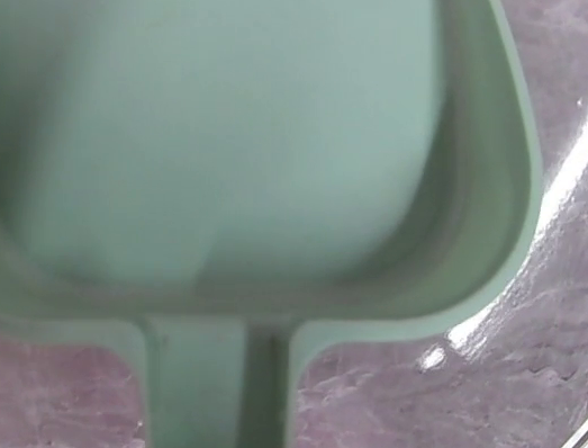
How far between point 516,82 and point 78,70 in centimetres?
10.6

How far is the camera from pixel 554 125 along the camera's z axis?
197 millimetres

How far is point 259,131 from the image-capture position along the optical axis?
0.112m

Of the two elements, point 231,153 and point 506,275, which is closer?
point 506,275

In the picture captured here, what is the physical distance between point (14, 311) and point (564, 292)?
239 mm

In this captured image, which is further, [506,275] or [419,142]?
[419,142]

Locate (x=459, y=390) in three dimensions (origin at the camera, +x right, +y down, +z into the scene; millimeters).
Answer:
(90, 85, 228)

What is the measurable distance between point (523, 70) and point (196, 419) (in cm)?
20.4

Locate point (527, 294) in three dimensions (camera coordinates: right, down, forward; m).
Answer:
(0.120, 0.033, 0.214)

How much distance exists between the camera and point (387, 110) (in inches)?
4.62

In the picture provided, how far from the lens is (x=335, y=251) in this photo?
0.113 meters

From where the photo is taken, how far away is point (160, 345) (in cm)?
7.3

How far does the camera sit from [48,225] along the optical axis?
10.3 centimetres

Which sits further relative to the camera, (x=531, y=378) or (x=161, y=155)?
(x=531, y=378)

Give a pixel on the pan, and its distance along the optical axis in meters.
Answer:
(219,116), 0.111 meters

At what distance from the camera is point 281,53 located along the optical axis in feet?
0.375

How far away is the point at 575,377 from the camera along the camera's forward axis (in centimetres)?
22.0

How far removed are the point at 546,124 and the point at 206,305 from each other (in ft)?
0.603
